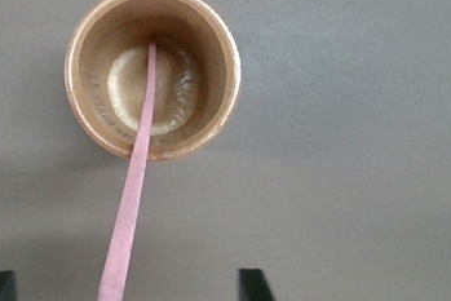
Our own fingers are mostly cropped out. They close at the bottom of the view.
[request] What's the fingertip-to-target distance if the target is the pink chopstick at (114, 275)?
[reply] 1.2 cm
